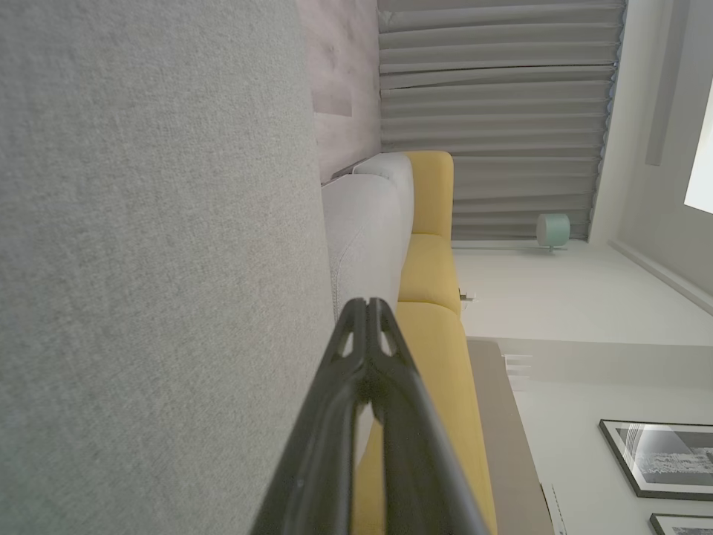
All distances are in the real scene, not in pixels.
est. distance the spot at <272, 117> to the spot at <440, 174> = 2.62 m
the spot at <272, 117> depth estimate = 0.28 m
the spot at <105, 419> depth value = 0.13 m
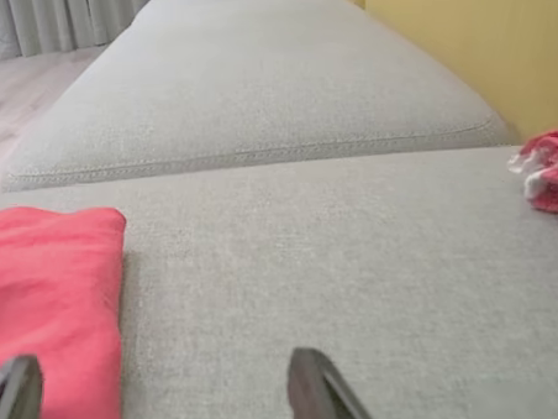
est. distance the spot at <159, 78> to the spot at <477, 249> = 0.57 m
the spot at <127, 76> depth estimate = 0.85 m
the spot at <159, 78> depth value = 0.80 m
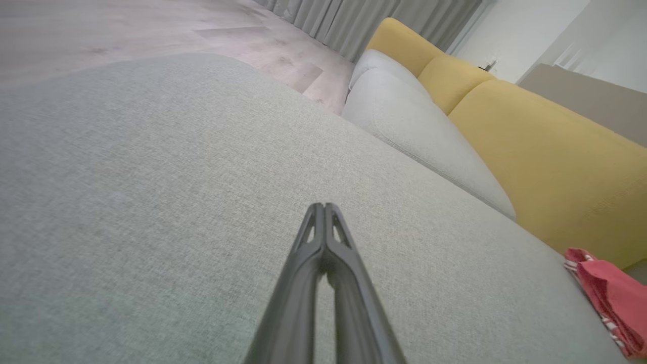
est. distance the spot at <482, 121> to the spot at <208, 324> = 1.43 m
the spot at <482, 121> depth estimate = 1.20 m
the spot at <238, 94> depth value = 0.31 m
